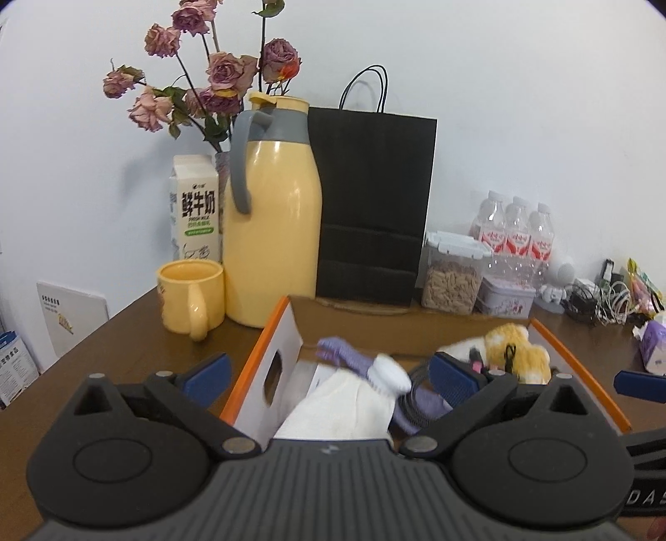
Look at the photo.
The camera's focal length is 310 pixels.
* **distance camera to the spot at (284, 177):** 0.368 meters
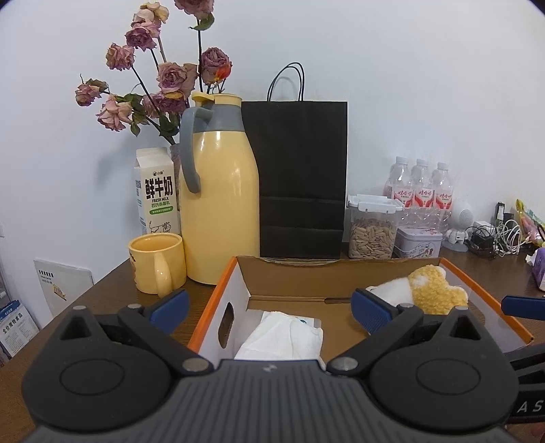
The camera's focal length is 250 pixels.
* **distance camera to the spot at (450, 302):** 0.209 meters
